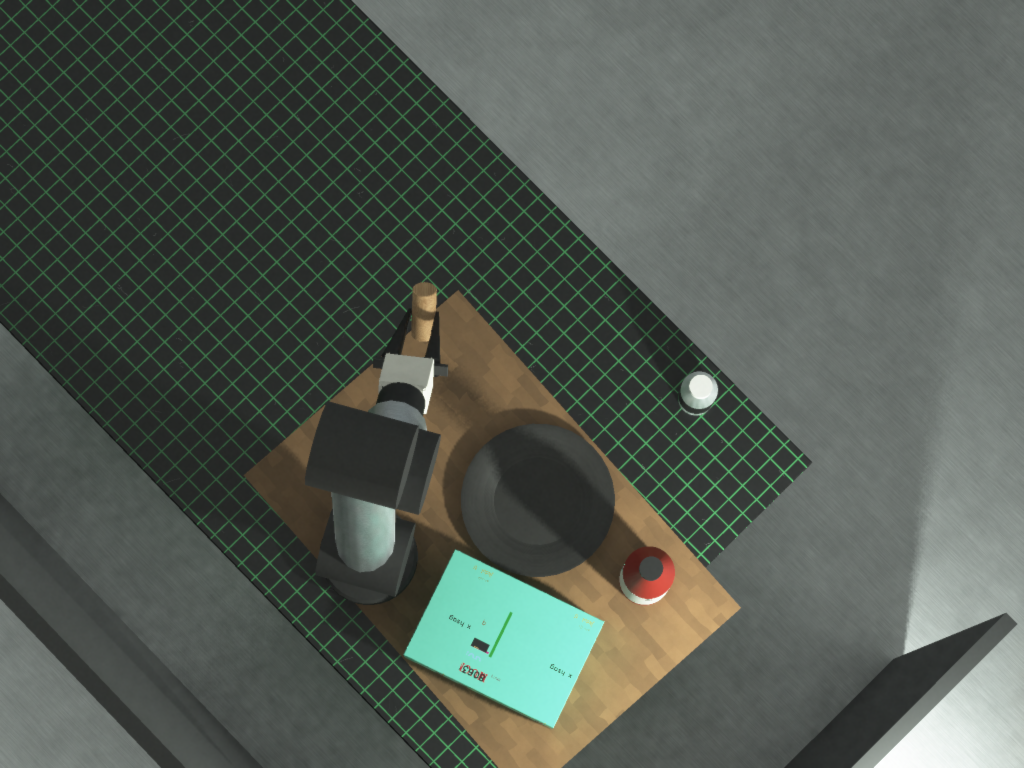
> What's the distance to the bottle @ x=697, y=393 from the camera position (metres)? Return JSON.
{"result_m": 3.87}
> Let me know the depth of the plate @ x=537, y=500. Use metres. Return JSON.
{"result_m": 3.95}
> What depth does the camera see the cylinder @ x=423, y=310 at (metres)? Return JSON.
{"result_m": 3.70}
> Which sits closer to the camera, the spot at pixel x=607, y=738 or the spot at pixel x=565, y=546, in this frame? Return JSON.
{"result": "spot at pixel x=565, y=546"}
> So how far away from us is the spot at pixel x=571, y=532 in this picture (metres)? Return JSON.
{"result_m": 3.94}
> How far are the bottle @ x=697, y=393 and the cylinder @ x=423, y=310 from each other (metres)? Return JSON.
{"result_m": 0.40}
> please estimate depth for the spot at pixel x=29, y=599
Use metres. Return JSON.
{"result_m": 3.47}
